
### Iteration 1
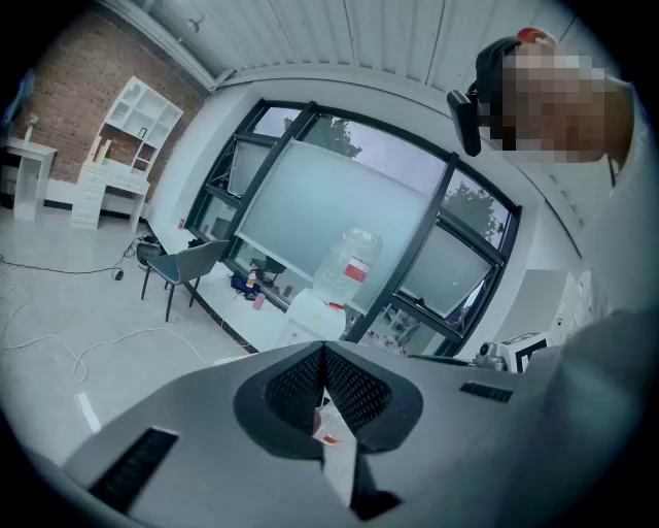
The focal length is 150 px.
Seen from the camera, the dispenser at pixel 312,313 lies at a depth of 29 inches.

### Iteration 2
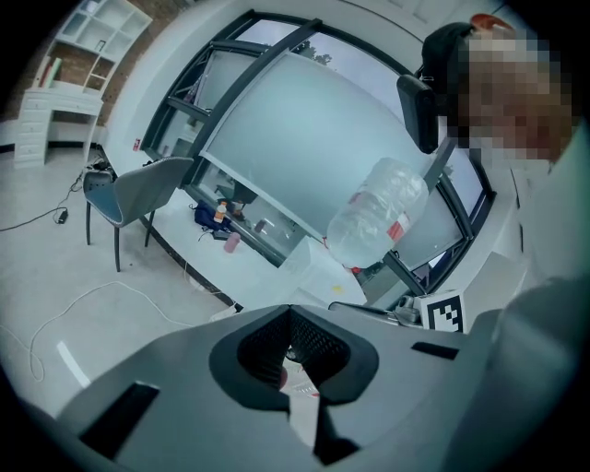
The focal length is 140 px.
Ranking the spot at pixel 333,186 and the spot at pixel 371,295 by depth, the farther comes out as the spot at pixel 371,295.

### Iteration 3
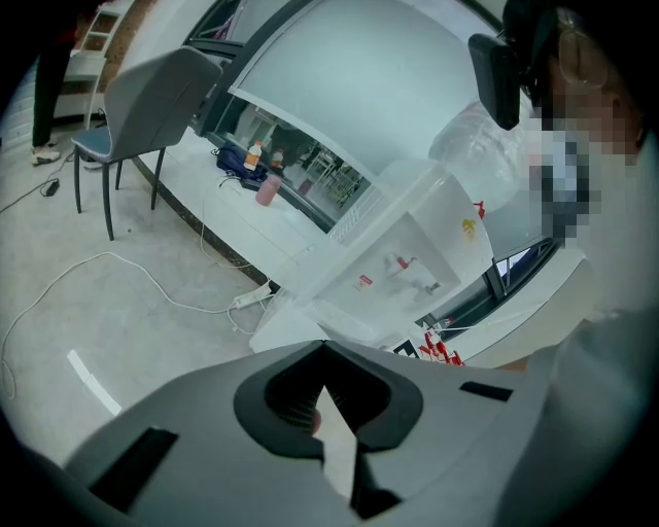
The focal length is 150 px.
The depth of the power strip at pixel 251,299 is 28 inches.
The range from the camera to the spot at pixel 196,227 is 29 inches.
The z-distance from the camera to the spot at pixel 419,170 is 8 inches.
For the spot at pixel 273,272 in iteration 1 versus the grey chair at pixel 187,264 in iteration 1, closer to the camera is the grey chair at pixel 187,264 in iteration 1.
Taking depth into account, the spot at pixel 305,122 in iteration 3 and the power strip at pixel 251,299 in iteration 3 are 40 inches apart.
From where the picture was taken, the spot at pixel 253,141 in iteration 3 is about 35 inches away.
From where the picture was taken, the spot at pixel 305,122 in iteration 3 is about 28 inches away.
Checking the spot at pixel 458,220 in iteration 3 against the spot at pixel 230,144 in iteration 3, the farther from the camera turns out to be the spot at pixel 230,144 in iteration 3.
